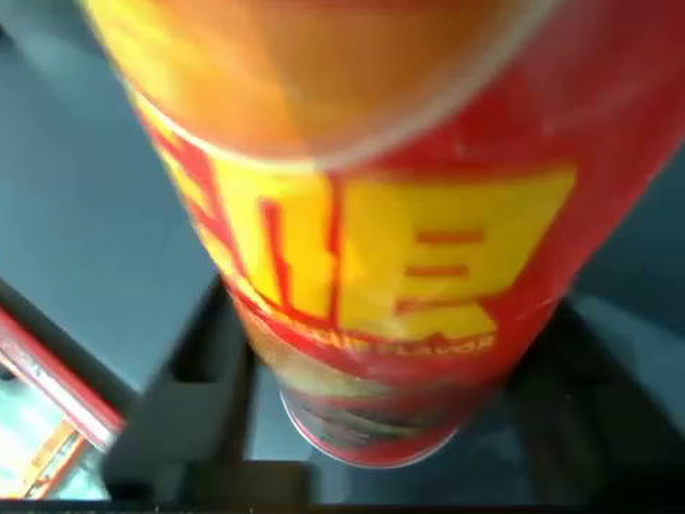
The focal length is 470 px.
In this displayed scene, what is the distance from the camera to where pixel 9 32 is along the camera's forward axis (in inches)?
11.98

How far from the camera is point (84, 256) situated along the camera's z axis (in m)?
0.209

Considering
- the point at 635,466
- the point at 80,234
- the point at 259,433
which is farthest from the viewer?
the point at 80,234

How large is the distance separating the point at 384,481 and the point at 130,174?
0.597 ft

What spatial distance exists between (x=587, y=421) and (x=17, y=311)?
0.713ft

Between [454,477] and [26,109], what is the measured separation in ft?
0.958

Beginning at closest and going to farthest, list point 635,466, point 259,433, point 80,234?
point 635,466 → point 259,433 → point 80,234

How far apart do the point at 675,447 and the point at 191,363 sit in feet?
0.266

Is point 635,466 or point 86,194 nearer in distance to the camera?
point 635,466

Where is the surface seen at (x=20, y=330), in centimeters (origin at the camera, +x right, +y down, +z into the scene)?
(-13.2, 3.0, 19.2)

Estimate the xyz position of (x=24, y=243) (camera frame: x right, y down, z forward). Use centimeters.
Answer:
(-14.7, -0.6, 21.7)

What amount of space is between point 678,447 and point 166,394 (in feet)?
0.269

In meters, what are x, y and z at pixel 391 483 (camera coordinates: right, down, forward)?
(0.016, 0.073, 0.151)

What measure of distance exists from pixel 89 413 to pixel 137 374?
21 millimetres

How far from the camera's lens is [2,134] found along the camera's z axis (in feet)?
0.850

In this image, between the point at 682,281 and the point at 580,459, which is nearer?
the point at 580,459

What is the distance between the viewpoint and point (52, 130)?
0.256 metres

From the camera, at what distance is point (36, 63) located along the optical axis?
11.30 inches

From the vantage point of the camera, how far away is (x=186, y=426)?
7.5 centimetres

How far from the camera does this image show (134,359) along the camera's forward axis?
18.2 centimetres

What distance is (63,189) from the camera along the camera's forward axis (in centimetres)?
23.2

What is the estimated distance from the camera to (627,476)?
0.221 feet
